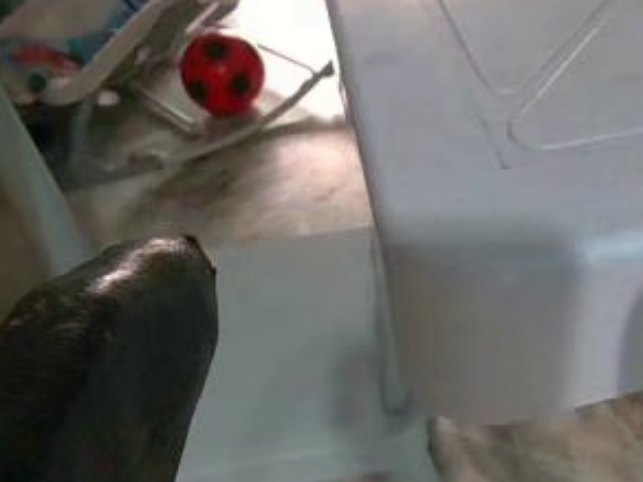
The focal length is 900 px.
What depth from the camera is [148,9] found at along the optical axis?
1.41 metres

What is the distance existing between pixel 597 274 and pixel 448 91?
0.231 feet

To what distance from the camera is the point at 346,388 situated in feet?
2.44

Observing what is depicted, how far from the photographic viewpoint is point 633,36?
21.6 cm

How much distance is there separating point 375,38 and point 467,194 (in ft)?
0.26

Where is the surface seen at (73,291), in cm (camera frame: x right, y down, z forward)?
(-2.2, 0.4, 8.3)

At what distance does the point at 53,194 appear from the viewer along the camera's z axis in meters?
1.22

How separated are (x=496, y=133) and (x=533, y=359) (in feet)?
0.17

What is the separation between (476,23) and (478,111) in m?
0.05

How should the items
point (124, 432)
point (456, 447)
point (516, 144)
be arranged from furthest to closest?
point (456, 447) > point (516, 144) > point (124, 432)

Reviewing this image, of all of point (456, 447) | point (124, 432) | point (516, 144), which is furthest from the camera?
point (456, 447)

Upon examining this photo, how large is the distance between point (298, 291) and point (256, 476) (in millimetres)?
190

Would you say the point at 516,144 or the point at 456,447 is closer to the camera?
the point at 516,144

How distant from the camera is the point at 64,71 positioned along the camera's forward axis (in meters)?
1.45

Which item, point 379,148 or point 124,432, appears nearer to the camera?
point 124,432

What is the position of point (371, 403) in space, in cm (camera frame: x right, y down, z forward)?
(4.2, 13.3, 72.8)

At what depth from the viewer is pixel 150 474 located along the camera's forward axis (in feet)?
0.28

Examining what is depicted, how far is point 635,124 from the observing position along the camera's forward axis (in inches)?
7.21

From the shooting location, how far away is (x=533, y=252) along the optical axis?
0.16 m

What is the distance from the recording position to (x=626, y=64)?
20.4 centimetres

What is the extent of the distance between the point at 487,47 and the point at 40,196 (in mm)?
1054

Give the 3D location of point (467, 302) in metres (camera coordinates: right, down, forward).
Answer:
(0.027, 0.011, 0.159)

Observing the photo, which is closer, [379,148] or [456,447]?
[379,148]
